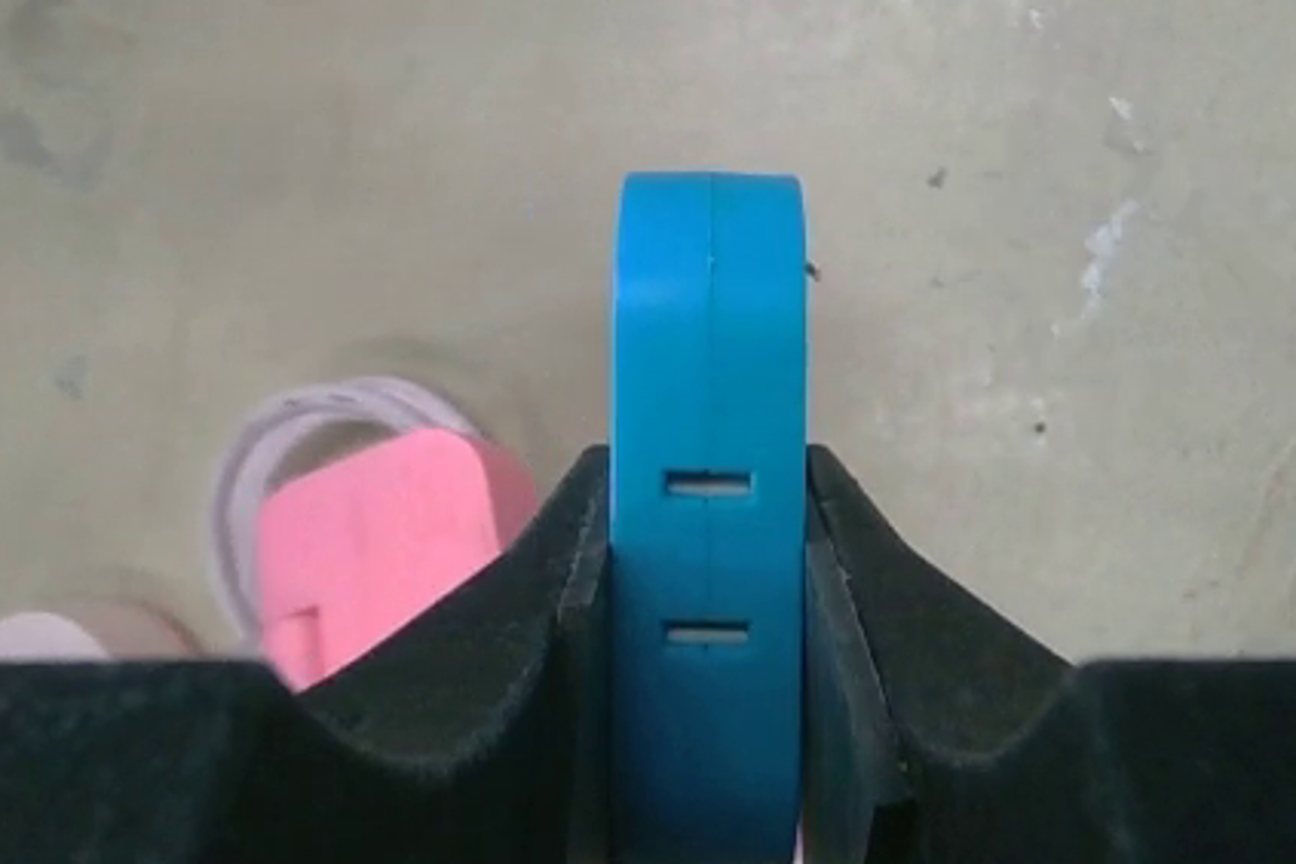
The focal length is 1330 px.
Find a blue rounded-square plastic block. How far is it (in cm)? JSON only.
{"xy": [709, 317], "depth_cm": 11.1}
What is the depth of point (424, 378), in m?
0.352
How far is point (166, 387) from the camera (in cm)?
40.4
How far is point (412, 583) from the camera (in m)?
0.232
